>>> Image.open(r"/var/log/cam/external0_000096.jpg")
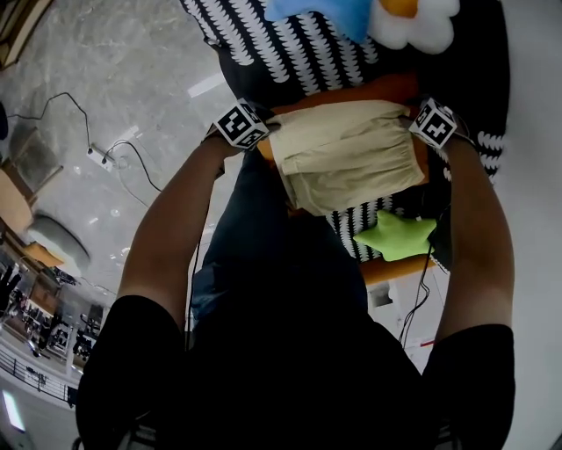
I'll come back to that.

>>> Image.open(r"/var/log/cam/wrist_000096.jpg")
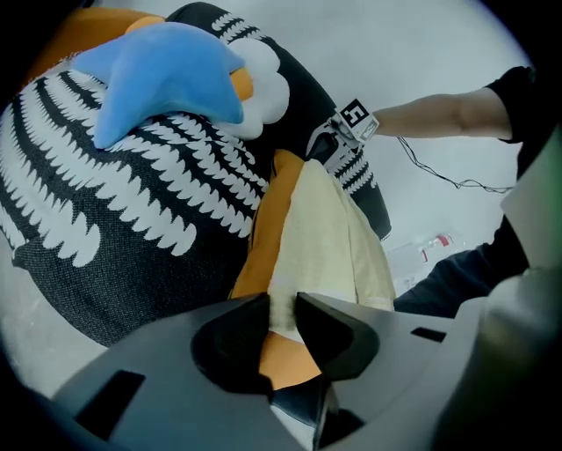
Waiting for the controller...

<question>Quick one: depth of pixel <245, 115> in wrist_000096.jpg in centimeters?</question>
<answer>27.6 cm</answer>
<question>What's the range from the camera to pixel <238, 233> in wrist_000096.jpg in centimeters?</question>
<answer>20.2 cm</answer>
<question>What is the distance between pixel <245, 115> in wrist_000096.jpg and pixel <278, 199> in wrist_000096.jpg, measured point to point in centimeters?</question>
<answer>28.1 cm</answer>
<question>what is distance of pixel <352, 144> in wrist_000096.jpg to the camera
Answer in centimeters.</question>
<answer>27.4 cm</answer>
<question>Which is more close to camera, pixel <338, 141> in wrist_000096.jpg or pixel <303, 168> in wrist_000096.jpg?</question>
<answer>pixel <303, 168> in wrist_000096.jpg</answer>
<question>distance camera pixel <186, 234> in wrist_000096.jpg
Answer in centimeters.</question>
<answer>14.1 cm</answer>
